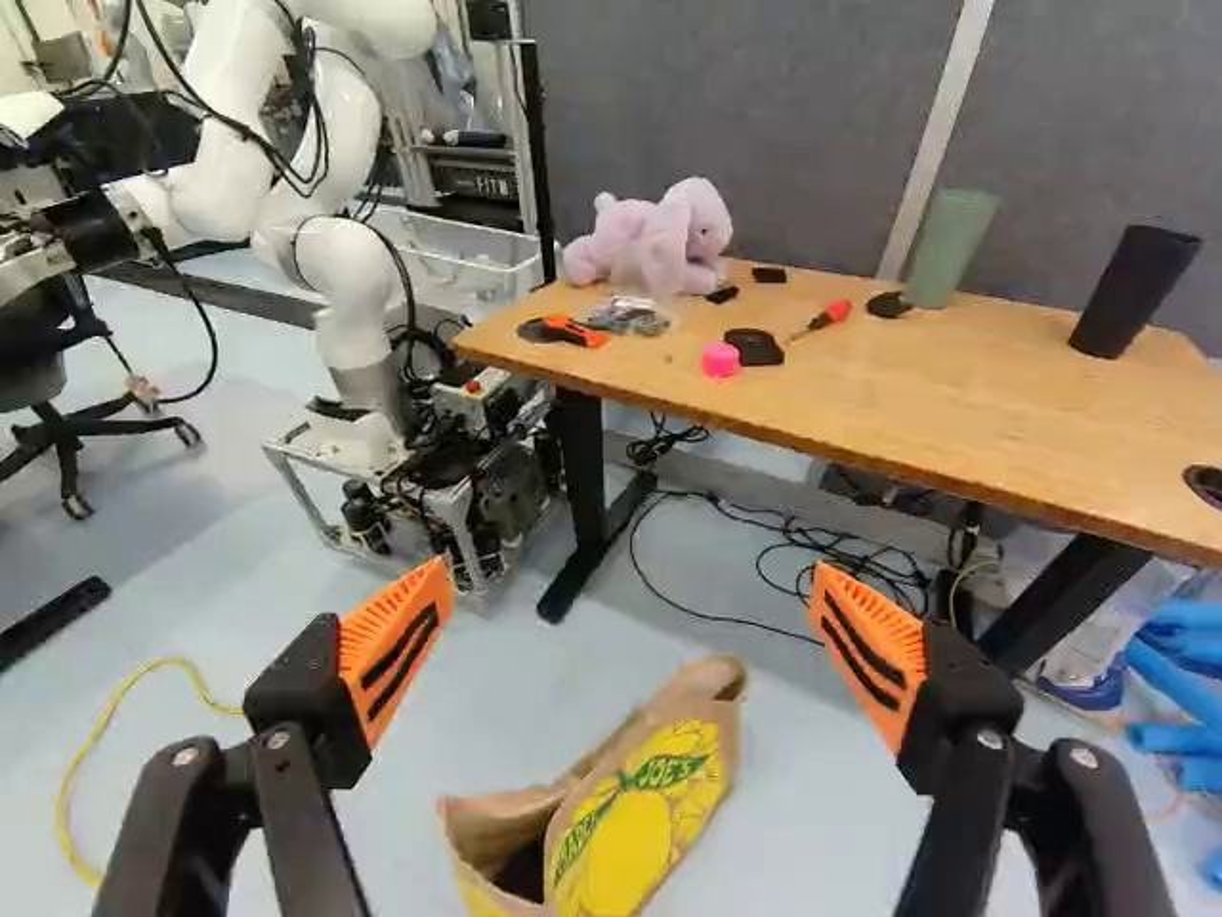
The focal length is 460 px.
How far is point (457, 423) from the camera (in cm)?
95.6
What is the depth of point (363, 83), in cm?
72.8
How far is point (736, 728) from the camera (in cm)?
75.0
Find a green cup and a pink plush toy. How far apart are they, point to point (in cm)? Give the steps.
Green cup: pixel (949, 251), depth ≈ 71.5 cm
Pink plush toy: pixel (653, 237), depth ≈ 73.5 cm
Difference across the image ≈ 47.0 cm
Depth difference = 73.5 - 71.5 = 2.0 cm
Total distance = √(difference across the image² + depth difference²) = √(47.0² + 2.0²) = 47.0 cm
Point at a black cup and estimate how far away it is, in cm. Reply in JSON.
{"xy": [1131, 291], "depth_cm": 59.6}
